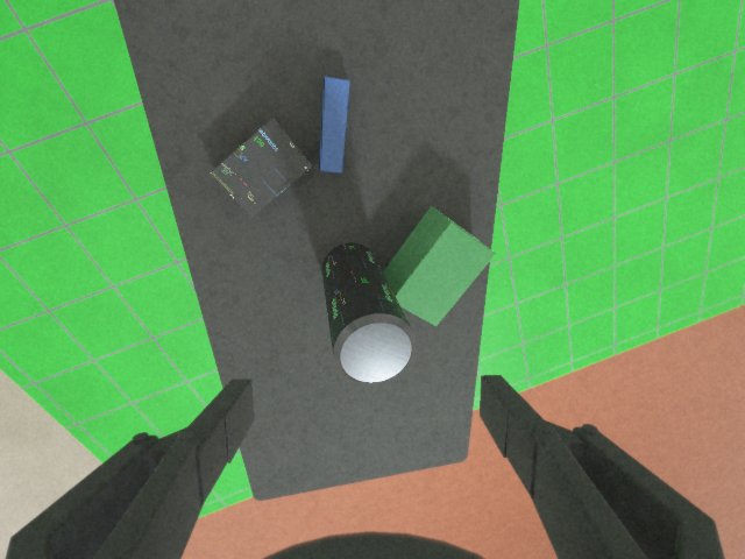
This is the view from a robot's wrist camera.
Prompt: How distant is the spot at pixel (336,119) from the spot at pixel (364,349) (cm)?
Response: ~17.1 centimeters

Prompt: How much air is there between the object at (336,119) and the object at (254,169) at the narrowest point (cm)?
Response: ~0.7 centimeters

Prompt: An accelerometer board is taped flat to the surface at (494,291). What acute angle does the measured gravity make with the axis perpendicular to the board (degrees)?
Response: ~0 degrees

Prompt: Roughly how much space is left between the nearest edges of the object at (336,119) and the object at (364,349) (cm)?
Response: ~6.4 centimeters

